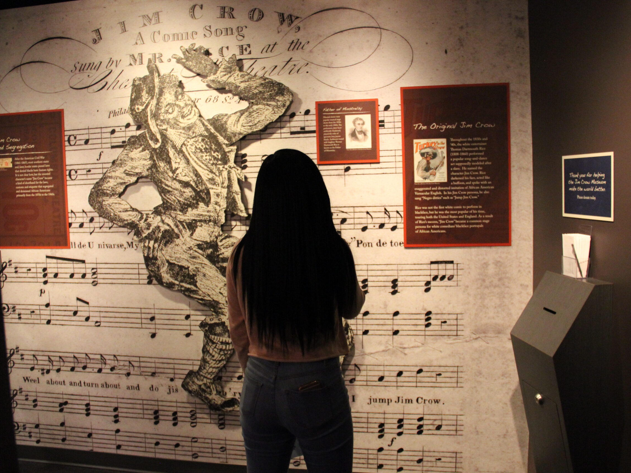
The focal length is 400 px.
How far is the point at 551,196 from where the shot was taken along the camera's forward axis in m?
1.99

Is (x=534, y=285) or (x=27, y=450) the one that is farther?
(x=27, y=450)

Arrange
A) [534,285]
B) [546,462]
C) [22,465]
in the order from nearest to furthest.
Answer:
[546,462]
[534,285]
[22,465]

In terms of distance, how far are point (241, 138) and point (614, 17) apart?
1763mm

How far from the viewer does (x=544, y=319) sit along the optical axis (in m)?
1.60

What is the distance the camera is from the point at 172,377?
2439mm

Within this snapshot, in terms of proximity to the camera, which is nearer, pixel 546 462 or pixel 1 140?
pixel 546 462

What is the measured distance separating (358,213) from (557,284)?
1020 millimetres

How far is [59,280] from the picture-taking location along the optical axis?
2.54 m

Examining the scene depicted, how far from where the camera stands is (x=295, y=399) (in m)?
1.30

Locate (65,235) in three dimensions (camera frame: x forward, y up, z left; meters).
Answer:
(2.51, 0.01, 1.59)

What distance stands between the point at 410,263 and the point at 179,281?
1.36 m

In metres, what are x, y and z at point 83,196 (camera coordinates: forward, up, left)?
(2.48, 0.25, 1.46)

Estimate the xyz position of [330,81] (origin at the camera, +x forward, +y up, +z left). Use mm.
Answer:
(2219, 870, -86)

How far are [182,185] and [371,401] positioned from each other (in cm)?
167

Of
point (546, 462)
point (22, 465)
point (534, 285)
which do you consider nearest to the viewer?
point (546, 462)

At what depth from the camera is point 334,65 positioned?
2214 mm

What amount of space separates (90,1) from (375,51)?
176 centimetres

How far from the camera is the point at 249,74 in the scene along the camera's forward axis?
227 centimetres

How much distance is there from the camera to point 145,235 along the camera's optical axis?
7.83ft

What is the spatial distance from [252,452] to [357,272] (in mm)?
1122

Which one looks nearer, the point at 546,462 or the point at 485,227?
the point at 546,462

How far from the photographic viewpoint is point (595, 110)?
5.33 ft
